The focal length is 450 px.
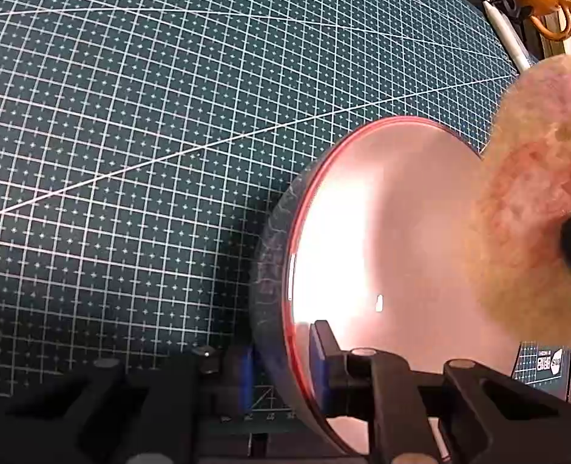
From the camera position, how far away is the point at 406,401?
78 mm

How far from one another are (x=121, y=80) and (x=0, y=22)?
5.5 cm

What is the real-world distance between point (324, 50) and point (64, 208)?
0.472 feet

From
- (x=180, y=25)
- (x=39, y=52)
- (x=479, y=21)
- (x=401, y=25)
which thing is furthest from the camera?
(x=479, y=21)

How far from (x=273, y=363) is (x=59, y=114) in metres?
0.110

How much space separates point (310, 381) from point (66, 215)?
3.76 inches

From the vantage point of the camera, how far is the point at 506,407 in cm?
7.5

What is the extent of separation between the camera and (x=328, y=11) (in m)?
0.216

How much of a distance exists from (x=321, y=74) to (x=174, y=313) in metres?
0.130

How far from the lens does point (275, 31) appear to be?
19.5 cm

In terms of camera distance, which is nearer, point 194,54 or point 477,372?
point 477,372

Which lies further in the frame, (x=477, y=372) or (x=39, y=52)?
(x=39, y=52)

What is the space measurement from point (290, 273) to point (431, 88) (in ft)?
0.642

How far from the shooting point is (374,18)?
236 mm

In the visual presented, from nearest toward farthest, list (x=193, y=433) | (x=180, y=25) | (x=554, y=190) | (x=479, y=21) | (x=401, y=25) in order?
(x=193, y=433) < (x=554, y=190) < (x=180, y=25) < (x=401, y=25) < (x=479, y=21)

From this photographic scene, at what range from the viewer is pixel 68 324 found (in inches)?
5.31

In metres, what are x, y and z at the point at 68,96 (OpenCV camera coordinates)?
(-0.078, -0.048, 0.143)

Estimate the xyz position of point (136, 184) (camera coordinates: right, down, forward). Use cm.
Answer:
(-5.3, -1.7, 15.4)

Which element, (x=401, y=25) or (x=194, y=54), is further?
(x=401, y=25)

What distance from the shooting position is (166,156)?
16.1cm

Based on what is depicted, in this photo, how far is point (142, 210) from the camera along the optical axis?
154mm

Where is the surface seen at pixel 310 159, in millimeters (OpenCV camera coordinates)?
(11, -32, 196)

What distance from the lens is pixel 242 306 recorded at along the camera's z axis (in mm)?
169
